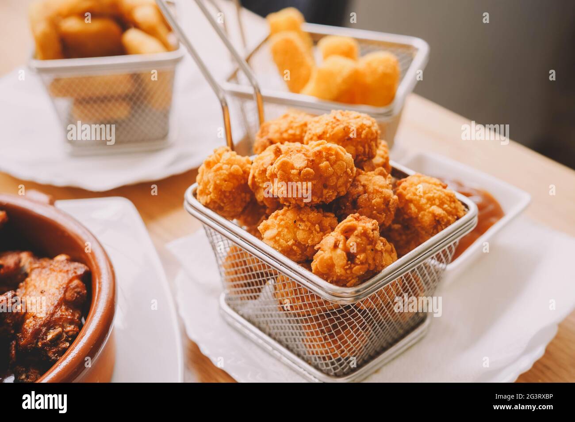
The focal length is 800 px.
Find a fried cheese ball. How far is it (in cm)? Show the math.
Location: (312, 173)
Edges: (269, 179), (354, 166)
Apparent span = √((354 − 269)² + (179 − 166)²) = 86 px
Actual span ≈ 3.8 cm
Distance from the camera = focal length × actual span ÷ apparent span = 800 × 3.8 ÷ 86 = 35.3 cm
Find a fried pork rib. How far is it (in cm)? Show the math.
Location: (51, 307)
Edges: (40, 358), (63, 255)
Apparent span = √((63 − 40)² + (358 − 255)²) = 106 px
Actual span ≈ 4.7 cm
Distance from the camera = focal length × actual span ÷ apparent span = 800 × 4.7 ÷ 106 = 35.5 cm
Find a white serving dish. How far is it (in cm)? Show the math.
Location: (134, 292)
Edges: (105, 198), (164, 381)
Apparent span = √((164 − 105)² + (381 − 198)²) = 192 px
Actual span ≈ 9.9 cm
Distance from the camera = focal length × actual span ÷ apparent span = 800 × 9.9 ÷ 192 = 41.2 cm
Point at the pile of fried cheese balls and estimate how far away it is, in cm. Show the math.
Location: (334, 200)
Edges: (203, 165), (451, 223)
Apparent span = √((451 − 203)² + (223 − 165)²) = 255 px
Actual span ≈ 11.7 cm
Distance from the camera = focal length × actual span ÷ apparent span = 800 × 11.7 ÷ 255 = 36.7 cm
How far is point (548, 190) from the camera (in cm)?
52.8
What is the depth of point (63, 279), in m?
0.360
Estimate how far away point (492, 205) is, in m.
0.464
